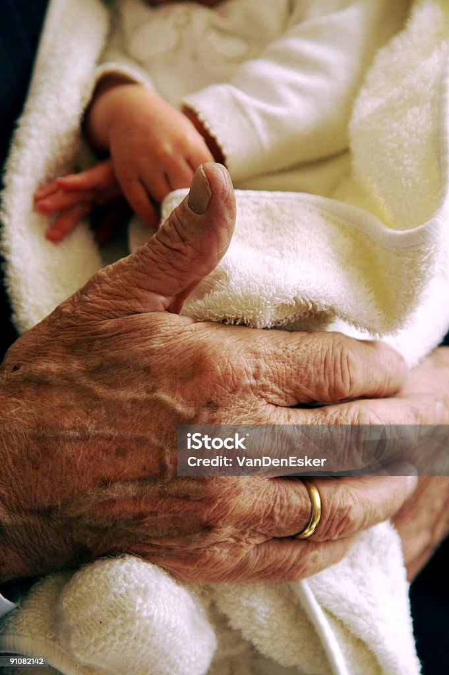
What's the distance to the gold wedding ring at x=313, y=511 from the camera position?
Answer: Approximately 24.0 cm.
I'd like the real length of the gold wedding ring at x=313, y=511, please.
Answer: I'd guess 2.0 cm.
